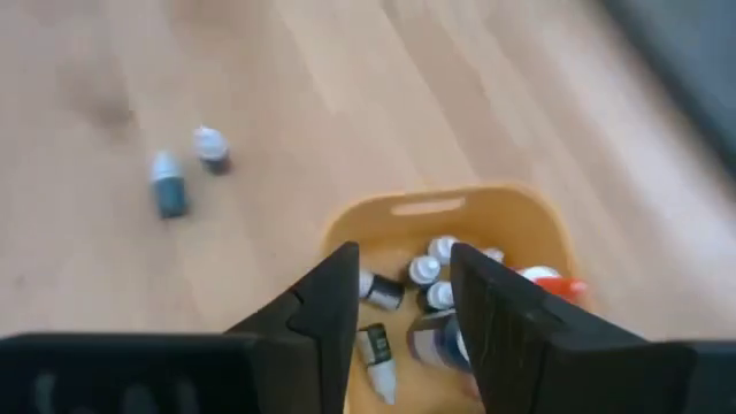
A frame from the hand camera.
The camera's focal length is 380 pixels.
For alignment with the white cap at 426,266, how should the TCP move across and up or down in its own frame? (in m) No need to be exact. right by 0.03 m / down by 0.06 m
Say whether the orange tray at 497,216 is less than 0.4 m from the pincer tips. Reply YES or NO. YES
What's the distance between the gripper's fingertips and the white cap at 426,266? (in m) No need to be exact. 0.13 m
